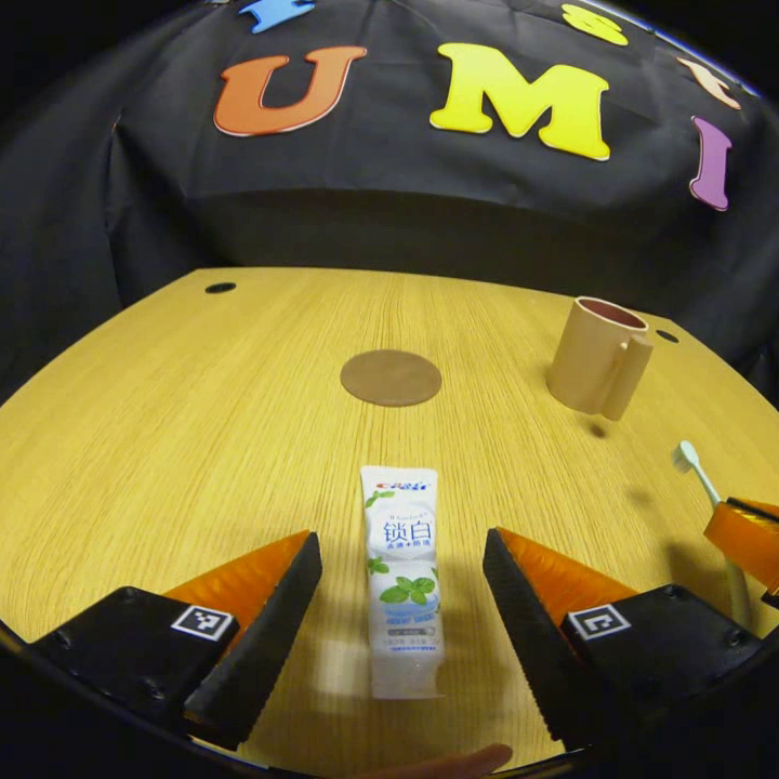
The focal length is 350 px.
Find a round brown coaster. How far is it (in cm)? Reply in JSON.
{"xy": [391, 378], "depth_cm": 31.3}
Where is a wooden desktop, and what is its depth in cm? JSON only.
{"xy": [174, 433], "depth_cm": 22.1}
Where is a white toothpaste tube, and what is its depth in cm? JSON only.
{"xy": [403, 579], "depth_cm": 14.7}
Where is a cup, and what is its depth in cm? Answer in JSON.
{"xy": [598, 357], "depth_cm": 25.4}
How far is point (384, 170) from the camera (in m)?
0.456
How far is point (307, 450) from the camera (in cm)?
22.7
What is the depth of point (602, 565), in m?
0.163
